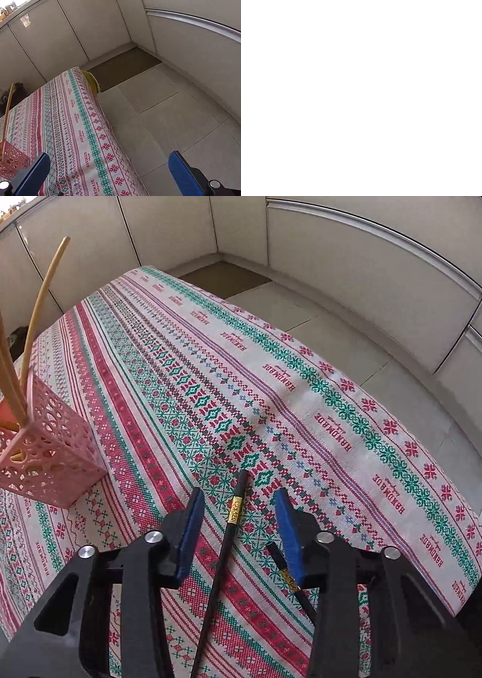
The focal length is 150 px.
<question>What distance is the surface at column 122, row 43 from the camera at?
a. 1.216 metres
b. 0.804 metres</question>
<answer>a</answer>
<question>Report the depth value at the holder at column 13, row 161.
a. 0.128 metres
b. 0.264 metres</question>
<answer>b</answer>
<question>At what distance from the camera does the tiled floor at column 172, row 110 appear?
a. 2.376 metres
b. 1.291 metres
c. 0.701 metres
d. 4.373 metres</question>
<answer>c</answer>
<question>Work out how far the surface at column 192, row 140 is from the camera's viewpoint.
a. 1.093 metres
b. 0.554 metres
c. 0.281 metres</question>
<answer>b</answer>
